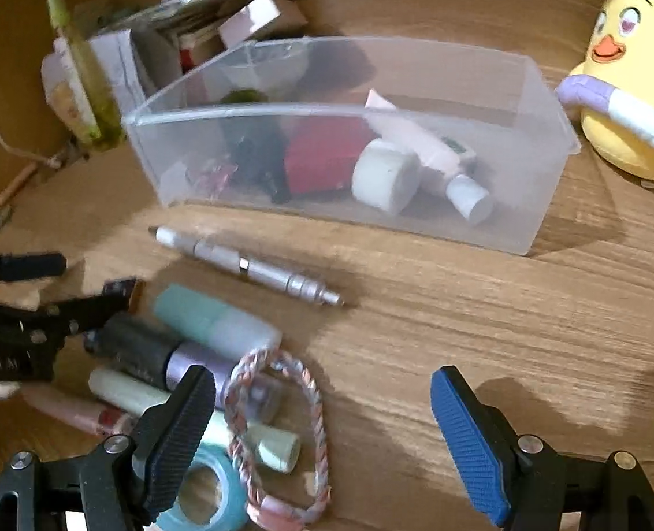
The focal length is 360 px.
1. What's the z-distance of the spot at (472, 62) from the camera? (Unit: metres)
Roughly 0.235 metres
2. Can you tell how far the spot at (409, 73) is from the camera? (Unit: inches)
Roughly 10.3 inches
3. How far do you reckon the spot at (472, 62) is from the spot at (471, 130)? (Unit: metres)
Roughly 0.155 metres
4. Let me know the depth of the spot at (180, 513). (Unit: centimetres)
Roughly 10.1 centimetres
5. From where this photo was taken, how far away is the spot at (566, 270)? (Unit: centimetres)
Roughly 16.8 centimetres
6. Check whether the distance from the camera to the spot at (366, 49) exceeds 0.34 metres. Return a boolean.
False
